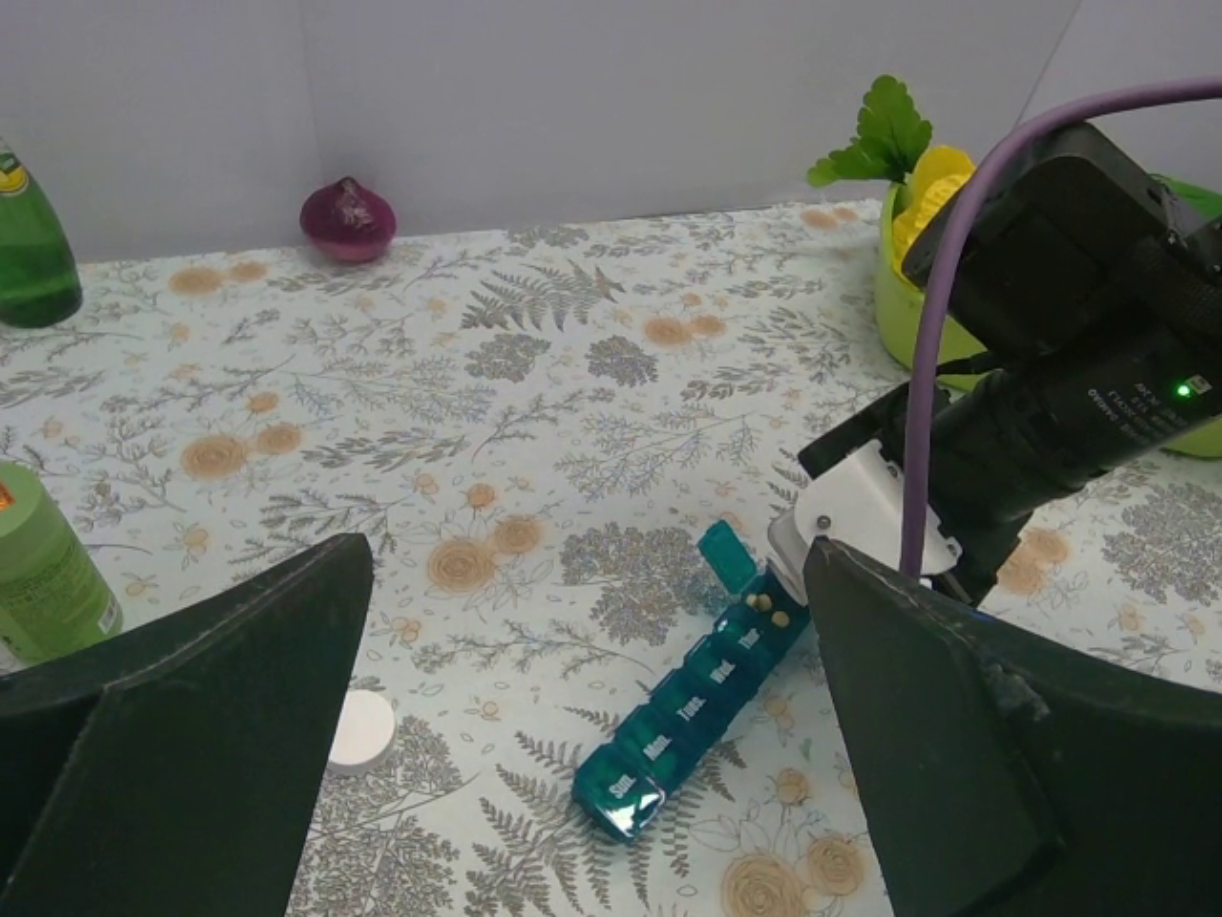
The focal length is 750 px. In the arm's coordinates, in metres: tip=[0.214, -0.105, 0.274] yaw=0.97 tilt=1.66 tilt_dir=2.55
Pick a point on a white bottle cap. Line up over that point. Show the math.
White bottle cap: pixel (363, 744)
Where the gripper would land: (507, 910)
Offset right in the picture ≈ -0.076 m
Offset up in the picture ≈ 0.065 m
Picture right, in the arm's axes = (cos(yaw), sin(yaw)) = (cos(0.97), sin(0.97)) = (0.565, 0.825)
Picture up, in the arm's axes = (-sin(yaw), cos(yaw)) = (-0.825, 0.565)
Move = offset right × picture right + offset up × picture up = -0.076 × (0.565, 0.825) + 0.065 × (-0.825, 0.565) = (-0.097, -0.026) m
Goal = tip + move = (0.214, -0.105) + (-0.097, -0.026) = (0.117, -0.131) m
Distance to move = √((-0.097)² + (-0.026)²) = 0.100 m
Lined up before moving (within 0.02 m)? 0.100 ≥ 0.02, so no
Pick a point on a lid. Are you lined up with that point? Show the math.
Lid: pixel (31, 520)
Where the gripper would land: (507, 910)
Offset right in the picture ≈ -0.221 m
Offset up in the picture ≈ 0.113 m
Picture right, in the arm's axes = (cos(yaw), sin(yaw)) = (cos(0.97), sin(0.97)) = (0.565, 0.825)
Picture up, in the arm's axes = (-sin(yaw), cos(yaw)) = (-0.825, 0.565)
Move = offset right × picture right + offset up × picture up = -0.221 × (0.565, 0.825) + 0.113 × (-0.825, 0.565) = (-0.218, -0.118) m
Goal = tip + move = (0.214, -0.105) + (-0.218, -0.118) = (-0.004, -0.223) m
Distance to move = √((-0.218)² + (-0.118)²) = 0.248 m
Lined up (within 0.02 m)? 0.248 ≥ 0.02, so no
